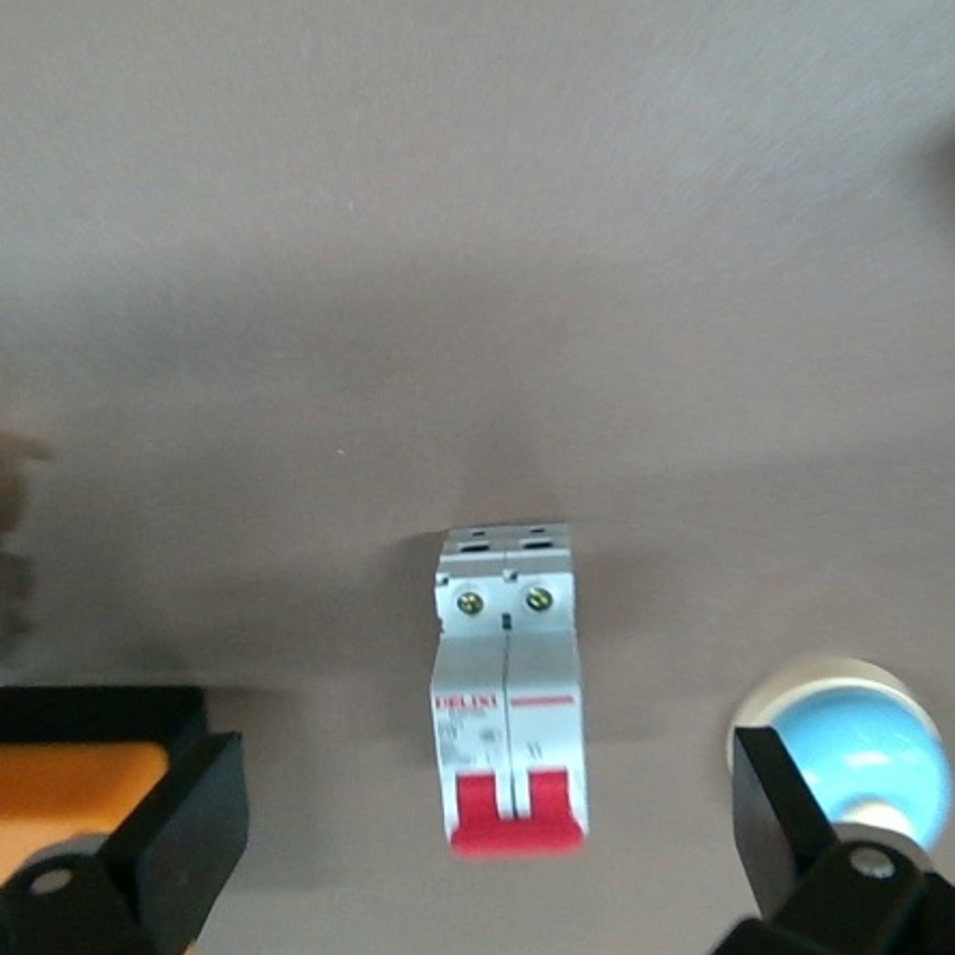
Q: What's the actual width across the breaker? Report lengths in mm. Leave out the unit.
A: 35
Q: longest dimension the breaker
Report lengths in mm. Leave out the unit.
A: 88
